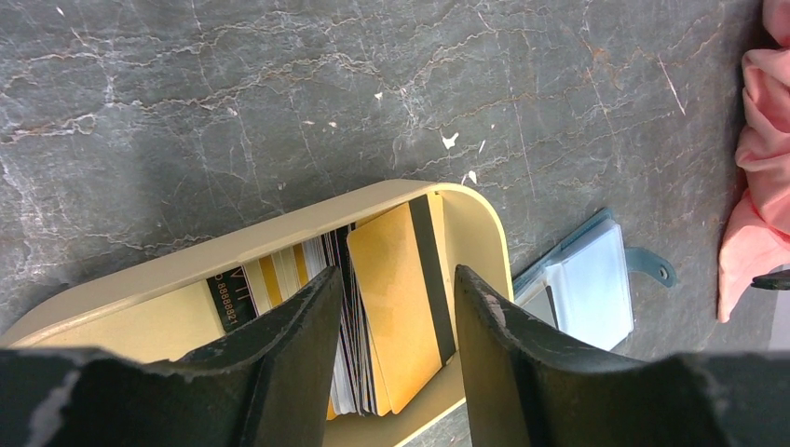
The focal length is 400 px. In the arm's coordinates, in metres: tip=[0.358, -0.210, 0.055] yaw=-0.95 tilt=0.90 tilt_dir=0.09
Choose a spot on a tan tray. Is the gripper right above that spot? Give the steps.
Tan tray: pixel (114, 293)
Spot straight below the gripper: (381, 269)
Gap right in the picture ≈ -0.086 m
Gap up in the picture ≈ 0.005 m, ignoring height (the point only appears below the landing spot because of the viewpoint)
Picture right, in the arm's axes = (cos(yaw), sin(yaw)) = (cos(-0.95), sin(-0.95)) = (0.582, -0.813)
Picture up, in the arm's axes = (-sin(yaw), cos(yaw)) = (0.813, 0.582)
Move = gap right × picture right + gap up × picture up = -0.086 × (0.582, -0.813) + 0.005 × (0.813, 0.582) = (-0.046, 0.073) m
New position = tip + move = (0.358, -0.210) + (-0.046, 0.073) = (0.312, -0.137) m
Distance to move = √((-0.046)² + 0.073²) = 0.086 m
Lined up (within 0.02 m)? 0.086 ≥ 0.02, so no
